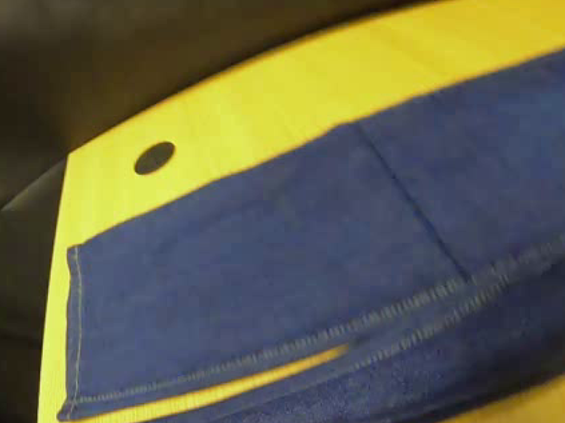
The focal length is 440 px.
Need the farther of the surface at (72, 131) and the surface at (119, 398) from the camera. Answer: the surface at (72, 131)
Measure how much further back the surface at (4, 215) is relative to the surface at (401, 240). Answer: 25.9 centimetres
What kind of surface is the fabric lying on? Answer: A flat yellow surface, like a tabletop
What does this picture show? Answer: A piece of blue fabric with visible stitching, which looks like a pair of jeans, lies on a yellow surface with a dark round spot on it.
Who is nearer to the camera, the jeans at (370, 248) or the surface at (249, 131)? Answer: the jeans at (370, 248)
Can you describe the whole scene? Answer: Blue cloth that looks like trousers is spread across a yellow surface, with pale stitching along its edges and a dark crease or line running across it. A dark round spot, possibly a hole, is near the upper left of the surface. The area beyond the surface is dark, and the picture is somewhat blurry.
